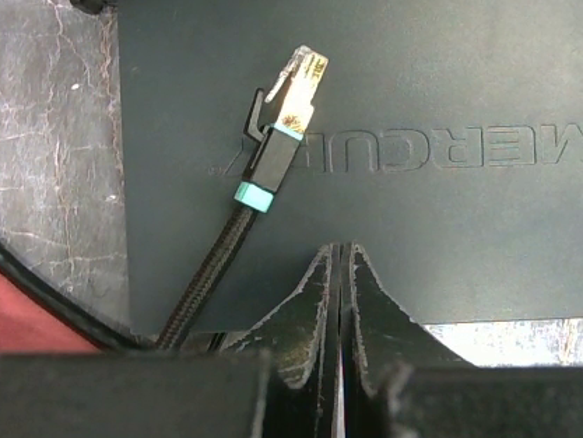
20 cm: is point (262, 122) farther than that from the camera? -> no
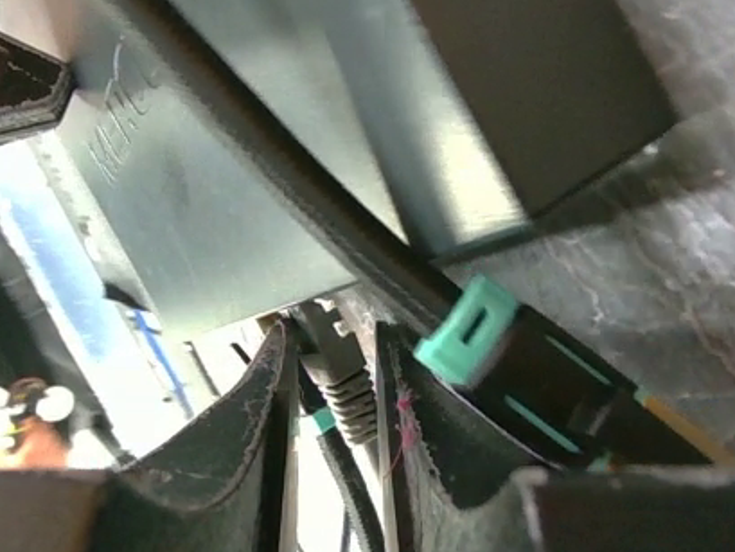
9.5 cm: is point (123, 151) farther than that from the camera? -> yes
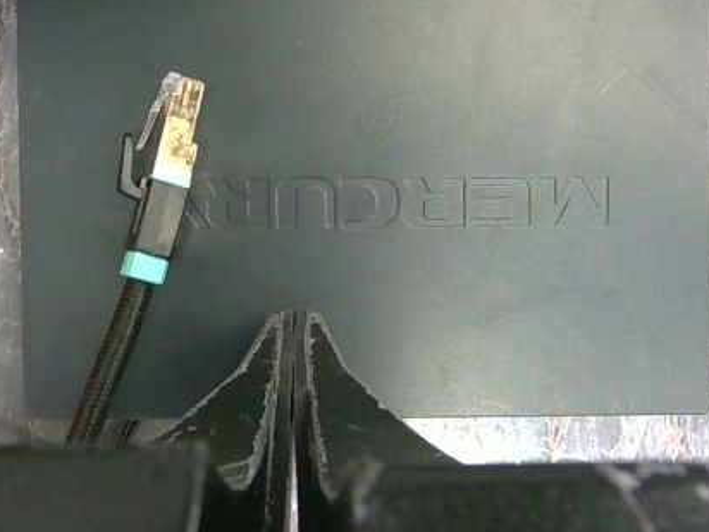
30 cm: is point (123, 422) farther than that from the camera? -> no
